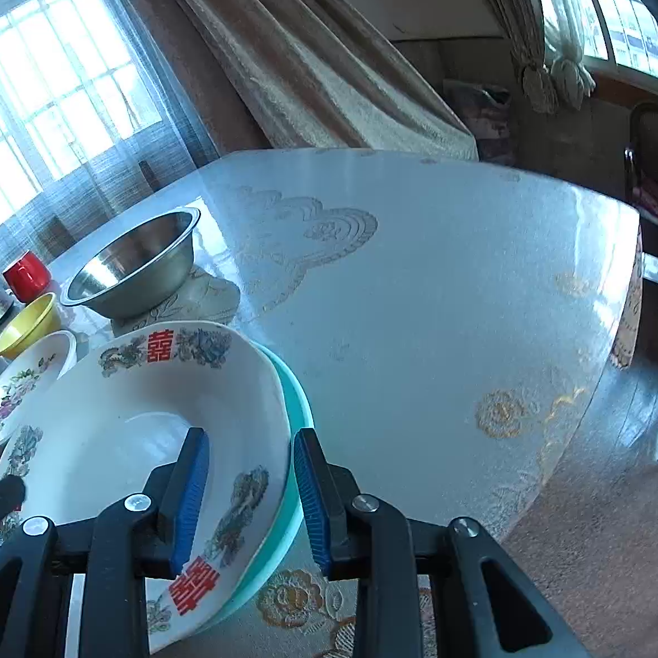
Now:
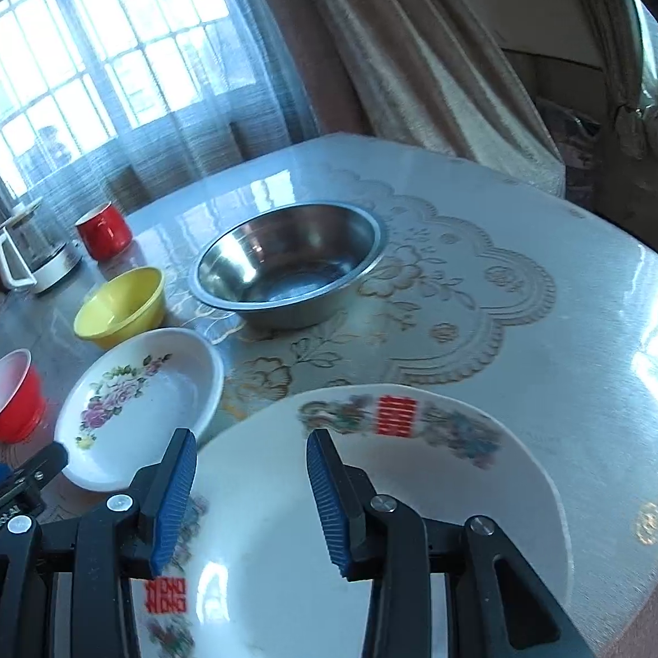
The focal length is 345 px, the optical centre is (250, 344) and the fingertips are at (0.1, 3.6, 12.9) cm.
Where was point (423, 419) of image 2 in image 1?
[177, 342]
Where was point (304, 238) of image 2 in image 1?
[153, 246]
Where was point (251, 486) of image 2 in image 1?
[70, 421]
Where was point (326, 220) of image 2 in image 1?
[163, 226]
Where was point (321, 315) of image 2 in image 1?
[153, 298]
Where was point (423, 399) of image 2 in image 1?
[178, 327]
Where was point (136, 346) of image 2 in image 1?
[33, 353]
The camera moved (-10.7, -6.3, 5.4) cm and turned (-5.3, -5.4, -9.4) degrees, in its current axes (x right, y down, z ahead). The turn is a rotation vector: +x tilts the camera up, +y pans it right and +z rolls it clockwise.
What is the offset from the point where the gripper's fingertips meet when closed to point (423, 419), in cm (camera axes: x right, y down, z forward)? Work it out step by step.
In image 1: (177, 342)
Lens distortion: too large to triangulate
Estimated depth ≈ 15.2 cm
Right of the camera ≈ 8.5 cm
Down from the camera ≈ 3.7 cm
From the fingertips = (right, down, depth) − fingertips = (8.5, 3.7, 15.2) − (0.1, 3.6, 12.9) = (8.4, 0.1, 2.3) cm
Between the fingers? no
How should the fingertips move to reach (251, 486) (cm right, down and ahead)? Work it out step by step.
In image 1: (70, 421)
Lens distortion: too large to triangulate
Estimated depth ≈ 16.3 cm
Right of the camera ≈ 0.0 cm
Down from the camera ≈ 7.1 cm
From the fingertips = (right, down, depth) − fingertips = (0.0, 7.1, 16.3) − (0.1, 3.6, 12.9) = (-0.1, 3.5, 3.4) cm
Between the fingers? no
